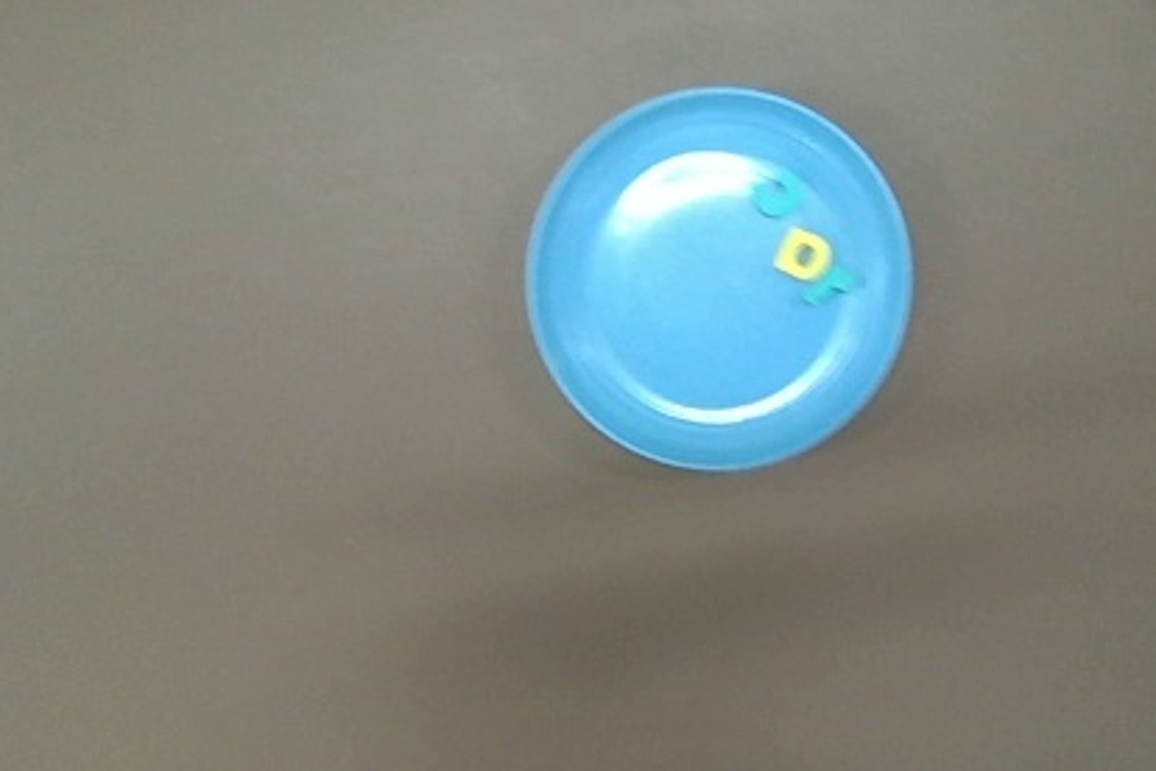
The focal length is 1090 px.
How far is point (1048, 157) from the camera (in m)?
0.563
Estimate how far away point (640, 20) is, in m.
0.563
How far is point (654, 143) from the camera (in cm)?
56.3
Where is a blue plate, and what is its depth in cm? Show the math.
Position in the image: (721, 244)
Endpoints: (529, 277), (911, 277)
Size in the image = 911 - 529 = 382 px
Real size: about 19.8 cm
Depth = focal length * real size / size in the image = 1090 * 19.8 / 382 = 56.5 cm
